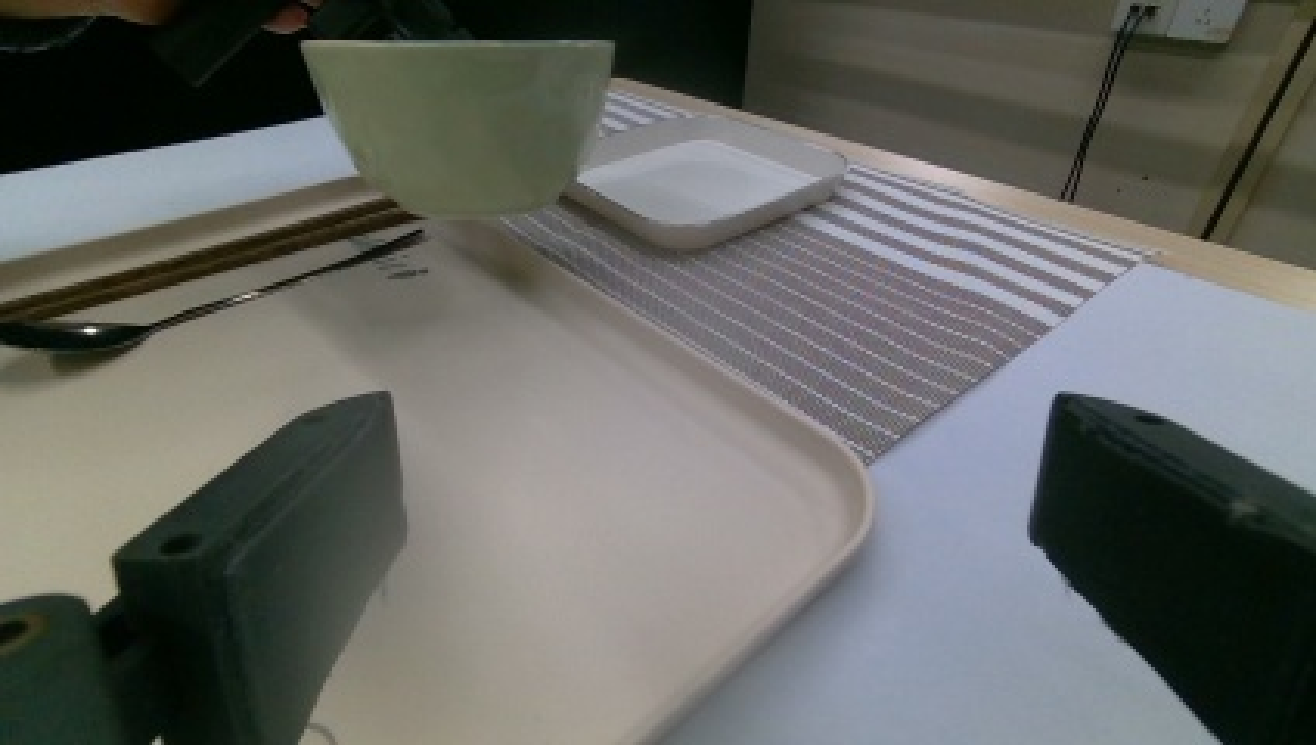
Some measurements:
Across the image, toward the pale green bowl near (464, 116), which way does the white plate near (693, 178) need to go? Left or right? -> left
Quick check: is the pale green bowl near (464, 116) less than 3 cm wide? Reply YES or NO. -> NO.
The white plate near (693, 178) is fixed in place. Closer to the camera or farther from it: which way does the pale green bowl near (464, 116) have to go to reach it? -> farther
